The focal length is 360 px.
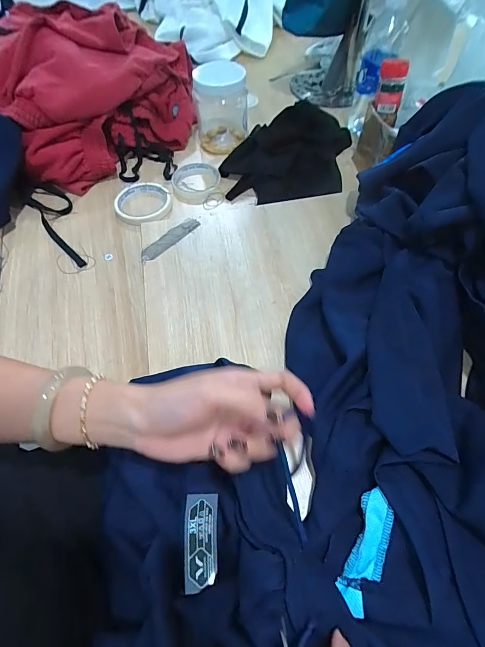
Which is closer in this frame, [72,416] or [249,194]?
[72,416]

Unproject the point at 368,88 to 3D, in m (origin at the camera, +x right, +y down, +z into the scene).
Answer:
(0.225, -0.418, 0.634)

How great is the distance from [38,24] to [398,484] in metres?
0.826

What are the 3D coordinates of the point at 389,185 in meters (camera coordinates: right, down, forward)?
(0.186, -0.175, 0.450)

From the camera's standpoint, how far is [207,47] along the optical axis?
87.3 cm

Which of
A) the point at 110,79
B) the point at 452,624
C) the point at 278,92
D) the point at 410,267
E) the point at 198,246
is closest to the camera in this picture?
the point at 452,624

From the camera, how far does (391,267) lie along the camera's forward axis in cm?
41.5

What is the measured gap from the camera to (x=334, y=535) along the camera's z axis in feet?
1.002

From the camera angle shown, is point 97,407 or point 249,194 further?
point 249,194

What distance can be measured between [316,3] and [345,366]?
2.278 ft

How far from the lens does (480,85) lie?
47.7cm

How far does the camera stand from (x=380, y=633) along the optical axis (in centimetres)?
26.9

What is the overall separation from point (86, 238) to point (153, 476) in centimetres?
40.7

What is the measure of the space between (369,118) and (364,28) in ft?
0.699

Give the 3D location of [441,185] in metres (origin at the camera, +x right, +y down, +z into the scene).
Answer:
(0.213, -0.148, 0.381)

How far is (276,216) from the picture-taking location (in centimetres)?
53.2

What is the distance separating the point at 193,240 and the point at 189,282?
0.078 meters

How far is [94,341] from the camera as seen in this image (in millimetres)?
478

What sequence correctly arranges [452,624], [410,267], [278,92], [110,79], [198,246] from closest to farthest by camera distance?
[452,624], [410,267], [198,246], [110,79], [278,92]

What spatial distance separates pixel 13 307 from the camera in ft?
1.626

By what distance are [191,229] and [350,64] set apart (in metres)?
0.540

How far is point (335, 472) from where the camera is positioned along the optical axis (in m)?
0.320

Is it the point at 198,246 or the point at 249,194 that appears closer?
the point at 198,246
